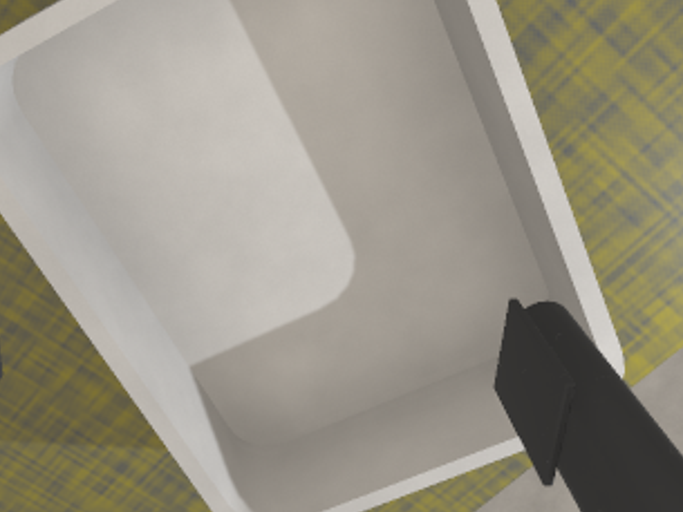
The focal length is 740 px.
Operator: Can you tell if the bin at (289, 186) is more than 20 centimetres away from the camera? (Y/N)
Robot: Y
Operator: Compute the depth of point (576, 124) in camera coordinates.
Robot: It's roughly 30.4 centimetres from the lens.
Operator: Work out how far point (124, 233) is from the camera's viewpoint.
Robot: It's about 29.4 centimetres away.
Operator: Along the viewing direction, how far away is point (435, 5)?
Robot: 27.2 centimetres, roughly.
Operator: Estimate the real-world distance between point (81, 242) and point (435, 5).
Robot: That's roughly 15.6 centimetres.
